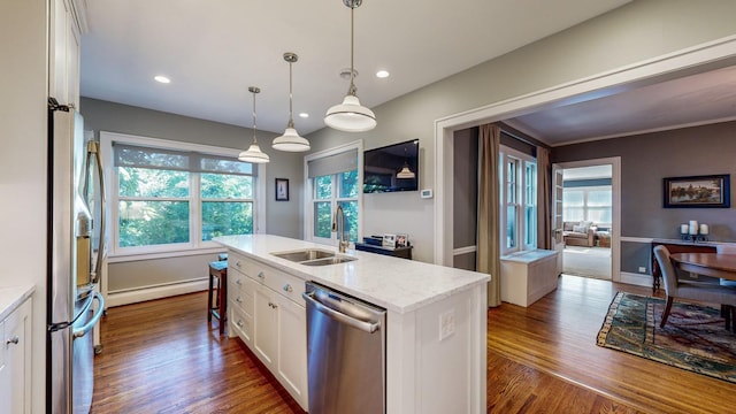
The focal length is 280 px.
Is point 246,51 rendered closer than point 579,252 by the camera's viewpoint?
Yes

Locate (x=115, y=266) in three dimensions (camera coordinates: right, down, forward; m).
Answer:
(-3.35, 0.79, 3.74)

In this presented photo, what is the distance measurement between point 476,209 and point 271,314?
2.82 meters

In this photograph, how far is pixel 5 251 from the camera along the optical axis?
4.08ft

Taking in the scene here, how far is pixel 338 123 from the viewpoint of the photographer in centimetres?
197

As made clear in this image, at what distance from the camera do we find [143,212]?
4000mm

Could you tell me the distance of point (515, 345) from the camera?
267 cm

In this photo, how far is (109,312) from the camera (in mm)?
3484

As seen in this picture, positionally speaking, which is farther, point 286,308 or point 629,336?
point 629,336

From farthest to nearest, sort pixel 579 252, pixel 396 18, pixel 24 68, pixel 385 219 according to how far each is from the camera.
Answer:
pixel 579 252, pixel 385 219, pixel 396 18, pixel 24 68

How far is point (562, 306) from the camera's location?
3.70 metres

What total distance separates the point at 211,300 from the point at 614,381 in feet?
12.4

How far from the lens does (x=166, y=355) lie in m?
2.48

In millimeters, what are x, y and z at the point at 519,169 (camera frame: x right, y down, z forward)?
(2511, -621, 4684)

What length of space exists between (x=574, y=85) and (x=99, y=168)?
125 inches

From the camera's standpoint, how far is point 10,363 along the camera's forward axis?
1.10 metres

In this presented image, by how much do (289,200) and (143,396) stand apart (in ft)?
12.2

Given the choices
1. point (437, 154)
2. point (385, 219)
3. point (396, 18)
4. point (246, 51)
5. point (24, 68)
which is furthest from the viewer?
point (385, 219)

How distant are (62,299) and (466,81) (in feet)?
10.7

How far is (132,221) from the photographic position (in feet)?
12.8

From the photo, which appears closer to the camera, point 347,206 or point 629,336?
point 629,336

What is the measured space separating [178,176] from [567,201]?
1335cm

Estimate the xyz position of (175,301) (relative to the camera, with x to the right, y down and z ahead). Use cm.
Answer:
(-265, 130, 387)
